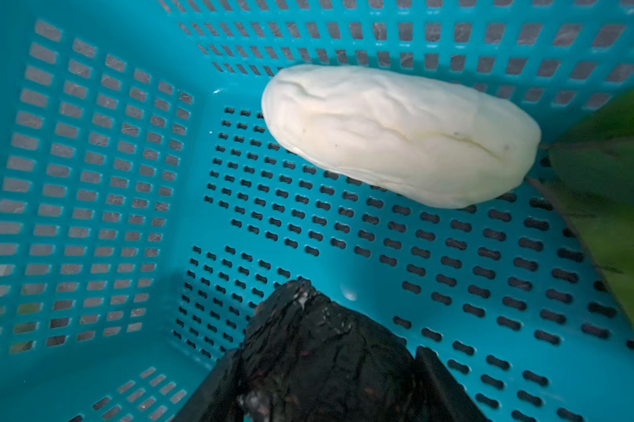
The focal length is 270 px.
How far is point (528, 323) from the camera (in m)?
0.12
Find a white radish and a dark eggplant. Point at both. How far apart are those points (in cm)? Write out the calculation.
White radish: at (397, 133), depth: about 10.2 cm
Dark eggplant: at (318, 384), depth: about 7.1 cm
Offset in the image plane: about 7.7 cm
Depth offset = 10.2 - 7.1 = 3.1 cm
Distance = sqrt(offset in the image plane^2 + depth offset^2) = sqrt(7.7^2 + 3.1^2) = 8.3 cm
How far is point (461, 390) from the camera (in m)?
0.07
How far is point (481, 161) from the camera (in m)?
0.10
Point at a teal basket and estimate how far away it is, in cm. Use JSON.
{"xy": [100, 195], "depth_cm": 16.3}
